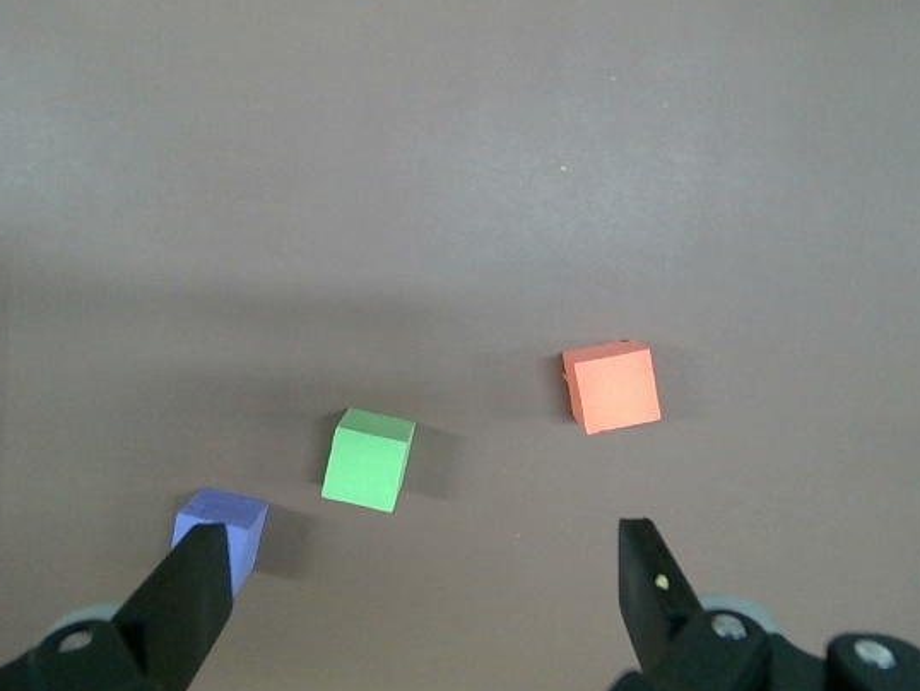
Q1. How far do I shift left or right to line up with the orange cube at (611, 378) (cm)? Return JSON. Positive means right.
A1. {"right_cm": 12.6}

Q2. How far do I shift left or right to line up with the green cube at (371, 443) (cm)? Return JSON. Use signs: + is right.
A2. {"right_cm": -6.3}

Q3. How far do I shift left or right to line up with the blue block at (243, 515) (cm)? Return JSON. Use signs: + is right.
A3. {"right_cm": -17.5}

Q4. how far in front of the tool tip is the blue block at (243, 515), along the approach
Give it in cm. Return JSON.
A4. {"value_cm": 37.3}

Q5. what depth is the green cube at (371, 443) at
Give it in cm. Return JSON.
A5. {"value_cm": 52.6}

